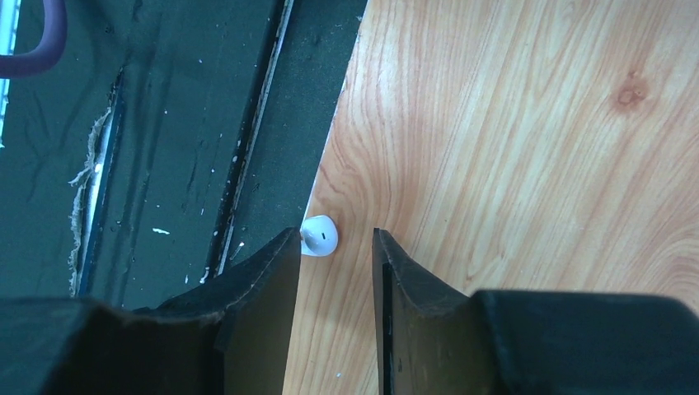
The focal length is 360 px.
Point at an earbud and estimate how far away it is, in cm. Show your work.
Pixel: (319, 230)
Opposite edges: (319, 216), (319, 256)
Size in the image = 256 - 216 = 40 px
Physical size: about 1.9 cm
Depth = focal length * physical size / size in the image = 360 * 1.9 / 40 = 17.1 cm
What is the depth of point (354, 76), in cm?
15.4
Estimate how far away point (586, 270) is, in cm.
15.3
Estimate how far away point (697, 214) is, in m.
0.146
